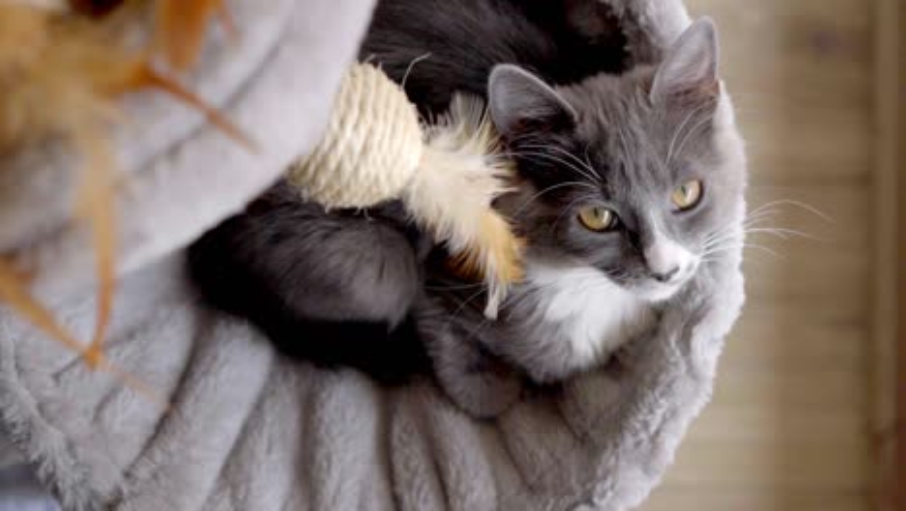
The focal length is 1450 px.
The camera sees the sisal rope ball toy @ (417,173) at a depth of 68.8 cm.
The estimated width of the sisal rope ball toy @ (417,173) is 7.1 cm.
